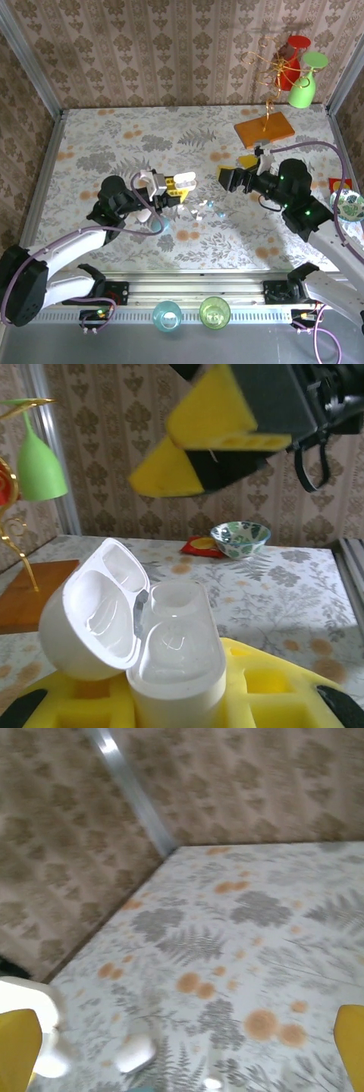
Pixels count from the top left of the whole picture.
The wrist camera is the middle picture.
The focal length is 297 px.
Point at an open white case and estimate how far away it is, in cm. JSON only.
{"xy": [177, 655], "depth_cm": 6.5}
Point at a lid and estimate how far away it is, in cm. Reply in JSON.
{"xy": [92, 621], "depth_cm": 6.1}
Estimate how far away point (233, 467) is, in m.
0.234
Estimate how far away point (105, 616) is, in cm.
6.7
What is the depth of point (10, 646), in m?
0.450
